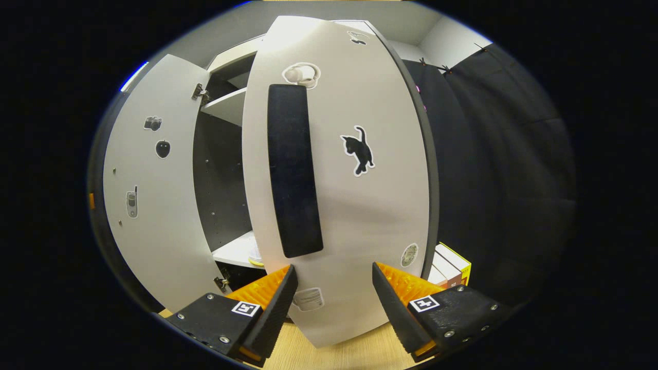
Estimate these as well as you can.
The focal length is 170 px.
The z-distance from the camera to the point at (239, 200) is 19.8 inches.
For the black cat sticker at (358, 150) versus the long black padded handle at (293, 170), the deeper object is the black cat sticker.
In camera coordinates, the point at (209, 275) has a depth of 10.6 inches.
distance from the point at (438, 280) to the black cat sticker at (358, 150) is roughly 13.6 inches
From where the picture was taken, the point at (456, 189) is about 24.9 inches away.
